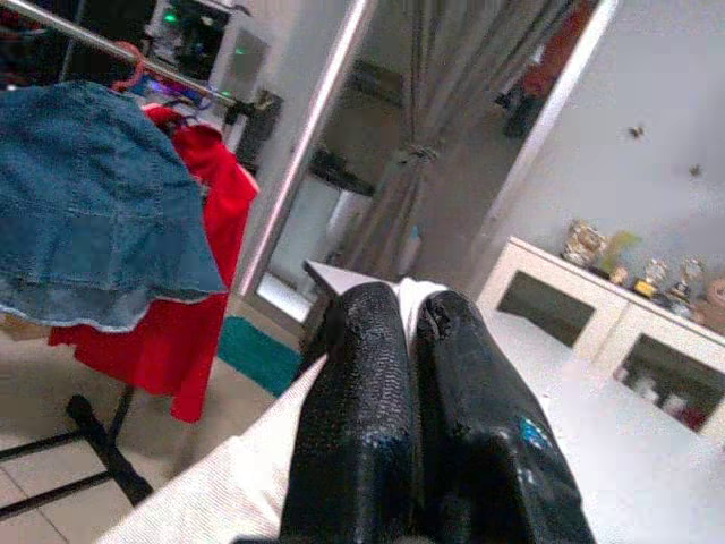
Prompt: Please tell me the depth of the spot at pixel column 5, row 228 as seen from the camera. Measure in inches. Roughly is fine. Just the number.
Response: 27

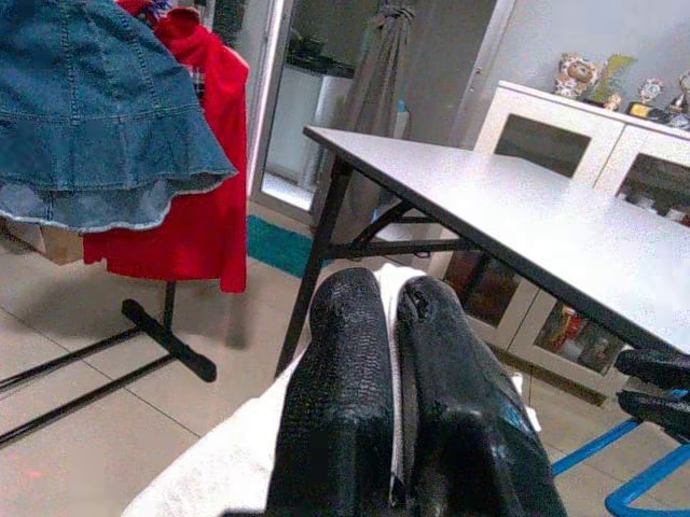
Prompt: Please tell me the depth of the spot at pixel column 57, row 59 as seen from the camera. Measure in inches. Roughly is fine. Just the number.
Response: 27

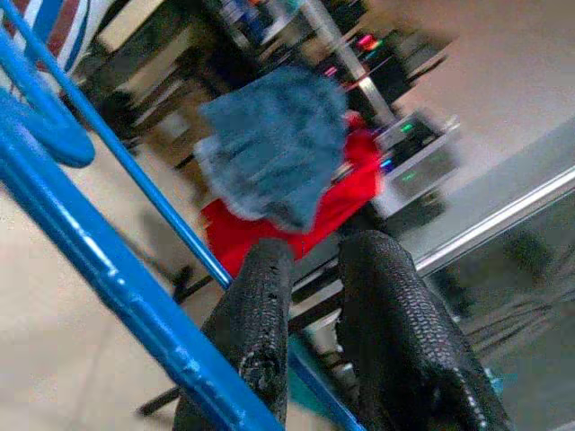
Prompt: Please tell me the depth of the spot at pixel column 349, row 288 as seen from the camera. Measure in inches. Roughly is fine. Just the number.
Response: 3

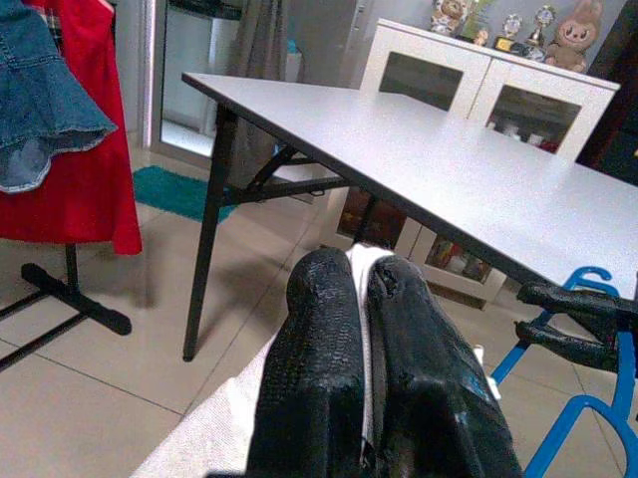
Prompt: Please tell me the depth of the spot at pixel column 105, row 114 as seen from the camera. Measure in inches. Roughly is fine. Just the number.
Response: 29

